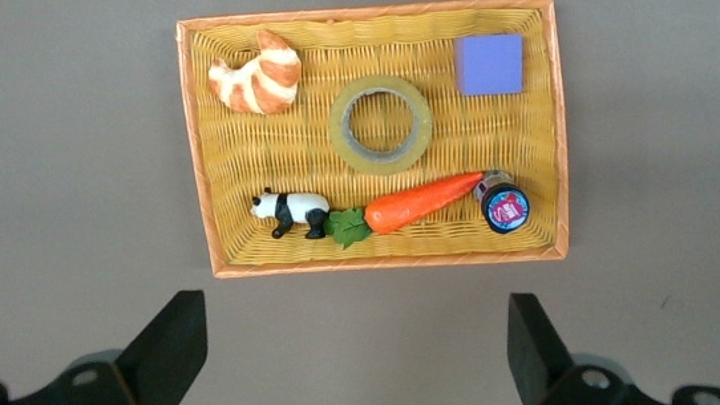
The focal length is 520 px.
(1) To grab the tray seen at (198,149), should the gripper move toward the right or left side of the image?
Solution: left
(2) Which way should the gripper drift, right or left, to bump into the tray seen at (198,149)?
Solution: left
